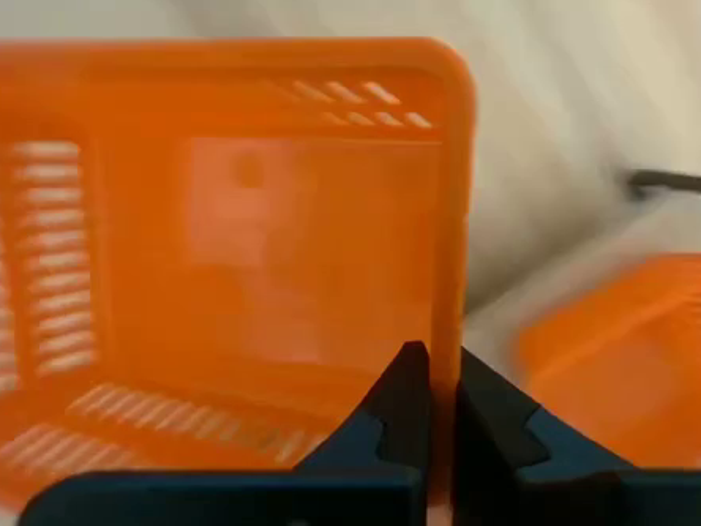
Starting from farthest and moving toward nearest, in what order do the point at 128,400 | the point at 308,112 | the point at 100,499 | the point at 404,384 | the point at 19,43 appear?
1. the point at 19,43
2. the point at 128,400
3. the point at 308,112
4. the point at 404,384
5. the point at 100,499

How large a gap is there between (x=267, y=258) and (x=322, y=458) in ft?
0.43

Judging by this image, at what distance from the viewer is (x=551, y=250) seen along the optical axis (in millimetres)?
294

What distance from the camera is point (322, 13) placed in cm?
25.8

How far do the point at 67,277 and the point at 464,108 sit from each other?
16.8 centimetres

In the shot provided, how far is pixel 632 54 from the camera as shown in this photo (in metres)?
0.27

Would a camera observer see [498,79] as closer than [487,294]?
Yes

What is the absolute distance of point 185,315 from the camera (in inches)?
7.79

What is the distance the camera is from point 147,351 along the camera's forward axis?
203 mm

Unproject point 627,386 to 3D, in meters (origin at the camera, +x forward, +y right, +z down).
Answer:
(0.272, 0.154, 0.069)

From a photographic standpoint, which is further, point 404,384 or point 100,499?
point 404,384

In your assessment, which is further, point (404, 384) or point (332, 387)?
point (332, 387)

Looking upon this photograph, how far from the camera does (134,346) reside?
0.670 ft

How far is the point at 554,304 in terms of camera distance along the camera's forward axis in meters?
0.25

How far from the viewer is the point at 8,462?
159 mm

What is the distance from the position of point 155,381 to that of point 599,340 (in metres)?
0.17

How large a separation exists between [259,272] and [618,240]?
17.8cm

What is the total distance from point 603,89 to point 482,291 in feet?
0.43

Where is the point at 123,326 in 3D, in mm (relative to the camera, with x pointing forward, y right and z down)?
(204, -87, 25)

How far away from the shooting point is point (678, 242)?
25.0 centimetres

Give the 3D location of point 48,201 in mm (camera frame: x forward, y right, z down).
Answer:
(184, -103, -21)

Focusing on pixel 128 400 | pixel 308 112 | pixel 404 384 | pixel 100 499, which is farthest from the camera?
pixel 128 400

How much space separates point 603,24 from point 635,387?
199mm
